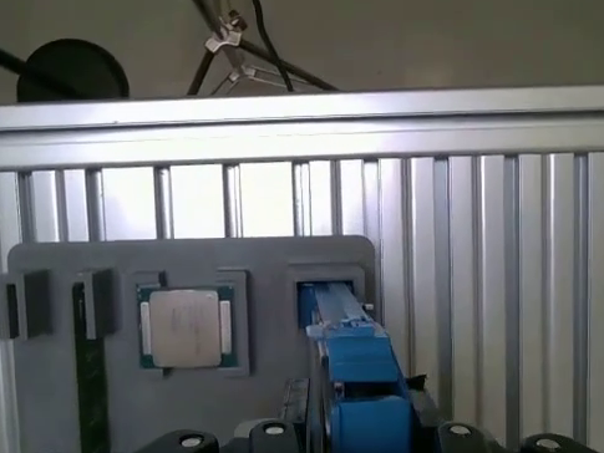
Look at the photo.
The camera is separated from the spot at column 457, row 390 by 27.7 centimeters.
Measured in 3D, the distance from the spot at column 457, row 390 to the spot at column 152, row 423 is 17.3 centimeters.
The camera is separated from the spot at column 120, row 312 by 27.2 centimeters.
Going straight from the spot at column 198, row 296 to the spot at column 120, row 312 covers 4.8 centimeters.
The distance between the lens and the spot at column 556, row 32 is 108.1 centimeters.
